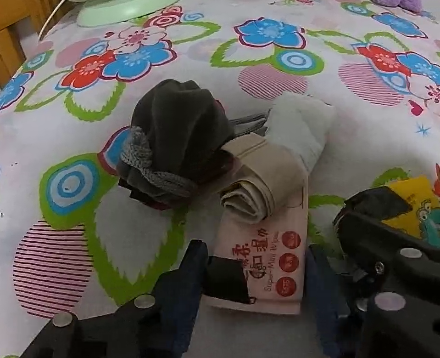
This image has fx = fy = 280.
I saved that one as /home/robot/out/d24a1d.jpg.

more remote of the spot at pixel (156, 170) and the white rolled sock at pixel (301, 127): the white rolled sock at pixel (301, 127)
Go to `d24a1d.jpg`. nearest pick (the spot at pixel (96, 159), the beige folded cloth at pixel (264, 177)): the beige folded cloth at pixel (264, 177)
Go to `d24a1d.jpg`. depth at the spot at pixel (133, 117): 13 cm
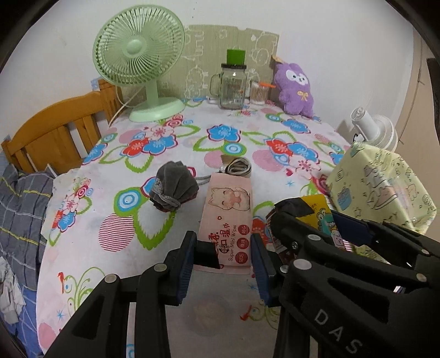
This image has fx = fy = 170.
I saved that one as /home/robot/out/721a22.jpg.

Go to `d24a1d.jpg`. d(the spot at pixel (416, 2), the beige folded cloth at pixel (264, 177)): 51 cm
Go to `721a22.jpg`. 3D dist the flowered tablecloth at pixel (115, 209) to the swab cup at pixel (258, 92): 52 cm
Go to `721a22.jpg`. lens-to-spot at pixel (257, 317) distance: 13 cm
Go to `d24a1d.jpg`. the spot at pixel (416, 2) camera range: 34 cm
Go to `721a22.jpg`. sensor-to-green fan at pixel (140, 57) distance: 24 cm
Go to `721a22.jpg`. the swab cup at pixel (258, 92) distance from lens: 48 cm
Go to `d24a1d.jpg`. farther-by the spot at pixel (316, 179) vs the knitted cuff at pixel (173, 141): 3 cm
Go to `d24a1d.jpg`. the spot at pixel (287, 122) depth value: 14 cm
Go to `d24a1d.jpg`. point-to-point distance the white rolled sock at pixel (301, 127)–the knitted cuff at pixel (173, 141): 7 cm
